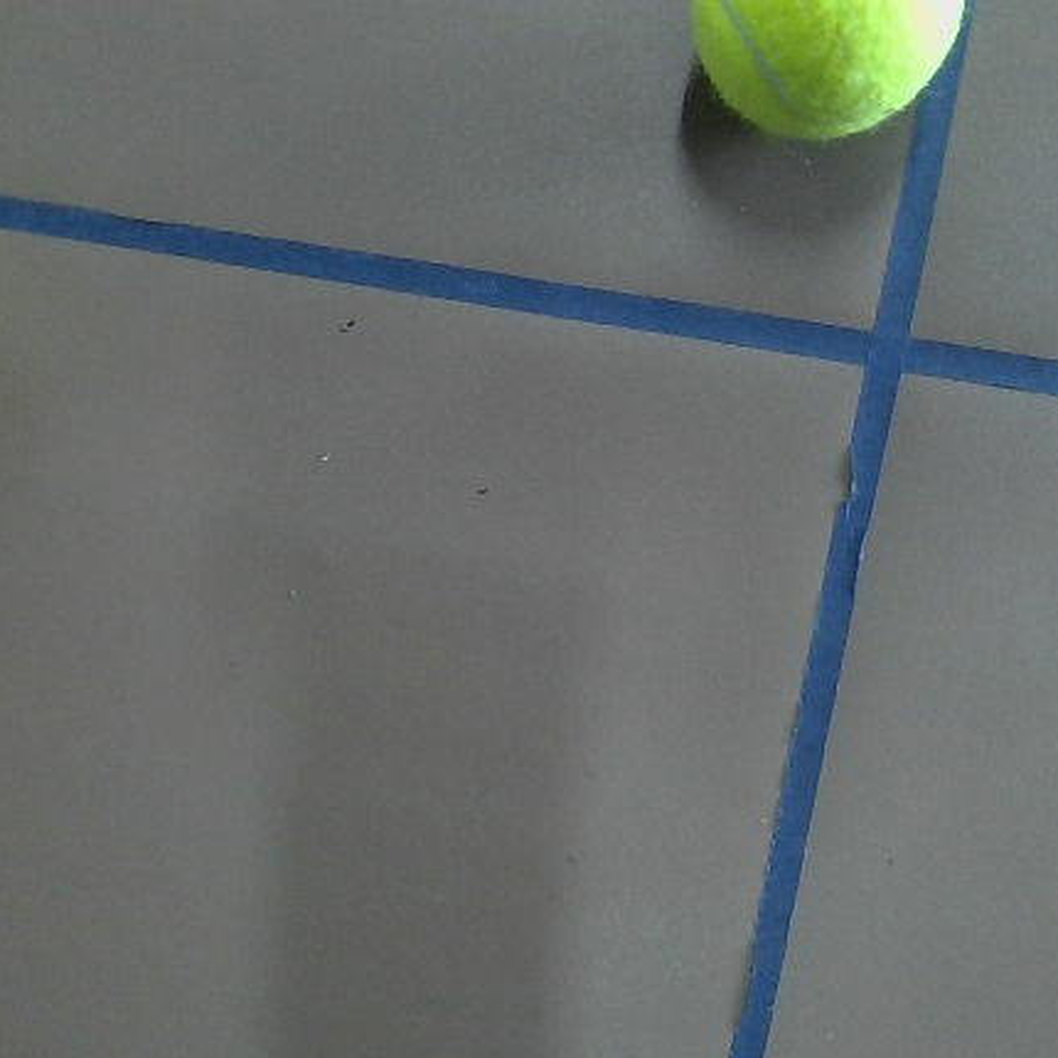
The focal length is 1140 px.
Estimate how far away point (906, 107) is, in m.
0.33
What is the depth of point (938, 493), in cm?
33.0
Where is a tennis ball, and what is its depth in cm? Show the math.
Location: (803, 67)
Edges: (707, 70), (936, 70)
Size in pixels = 936 - 707 = 229 px
True size ≈ 5.7 cm
Distance from the camera = focal length · true size / size in pixels = 1140 · 5.7 / 229 = 28.4 cm
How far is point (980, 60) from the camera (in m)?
0.32
